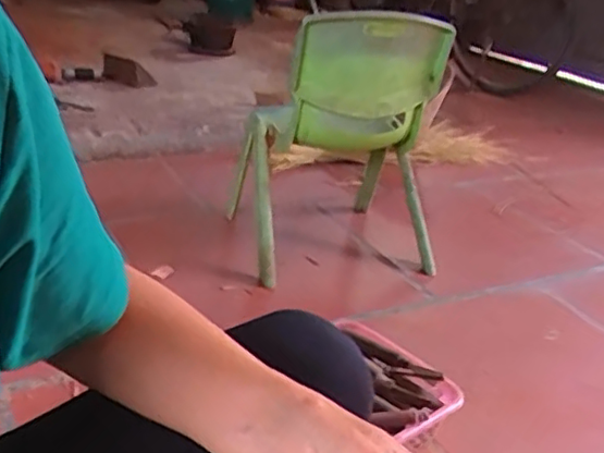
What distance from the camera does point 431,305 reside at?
1.264m

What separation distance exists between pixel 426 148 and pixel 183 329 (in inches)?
67.46

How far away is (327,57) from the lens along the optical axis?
1111mm

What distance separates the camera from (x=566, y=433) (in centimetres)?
101.3

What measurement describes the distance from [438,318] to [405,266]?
0.204 metres

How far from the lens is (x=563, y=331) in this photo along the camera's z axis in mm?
1218

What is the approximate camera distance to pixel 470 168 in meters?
1.804

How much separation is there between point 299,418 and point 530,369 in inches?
36.27

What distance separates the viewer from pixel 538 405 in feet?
3.554

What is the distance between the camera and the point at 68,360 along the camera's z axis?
0.439 metres

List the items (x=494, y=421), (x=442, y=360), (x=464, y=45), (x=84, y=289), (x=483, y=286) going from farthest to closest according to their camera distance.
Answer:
(x=464, y=45) > (x=483, y=286) > (x=442, y=360) > (x=494, y=421) > (x=84, y=289)

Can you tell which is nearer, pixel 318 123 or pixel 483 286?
pixel 318 123

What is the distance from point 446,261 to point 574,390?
0.451m

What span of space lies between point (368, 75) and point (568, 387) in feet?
2.073

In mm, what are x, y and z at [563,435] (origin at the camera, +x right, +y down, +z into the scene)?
(393, 314, 1011)

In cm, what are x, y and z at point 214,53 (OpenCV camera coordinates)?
(-34.8, -68.9, 268.3)

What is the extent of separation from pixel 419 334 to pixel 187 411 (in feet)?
2.903

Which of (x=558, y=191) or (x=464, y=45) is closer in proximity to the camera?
(x=558, y=191)

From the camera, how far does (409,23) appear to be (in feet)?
3.711

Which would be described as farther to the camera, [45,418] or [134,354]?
[45,418]

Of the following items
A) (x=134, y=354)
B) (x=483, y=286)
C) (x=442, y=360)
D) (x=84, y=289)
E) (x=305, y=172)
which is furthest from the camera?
(x=305, y=172)

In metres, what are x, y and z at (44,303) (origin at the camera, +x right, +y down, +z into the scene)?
(-0.133, 0.040, 0.342)

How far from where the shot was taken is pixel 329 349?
0.456 m
